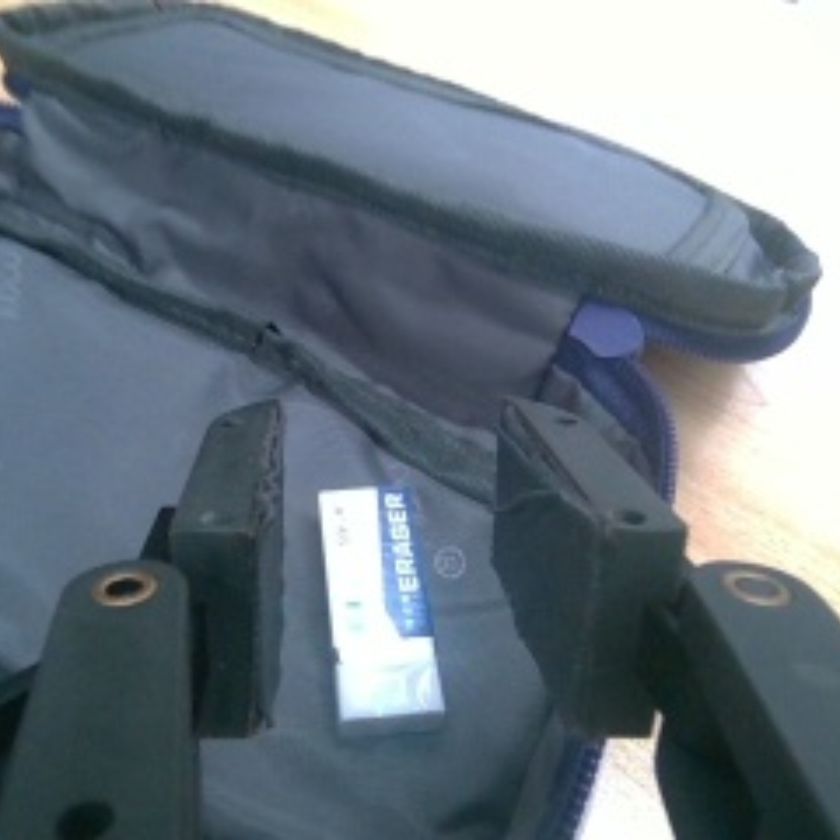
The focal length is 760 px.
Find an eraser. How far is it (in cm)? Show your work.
Location: (383, 614)
Edges: (370, 486), (391, 727)
Size in pixels = √((391 - 370)² + (727 - 486)²) = 242 px
Actual size ≈ 4.4 cm
Distance = focal length · actual size / size in pixels = 760 · 4.4 / 242 = 13.8 cm
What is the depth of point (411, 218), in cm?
16.0
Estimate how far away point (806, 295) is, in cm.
16.4
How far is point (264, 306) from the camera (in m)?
0.184
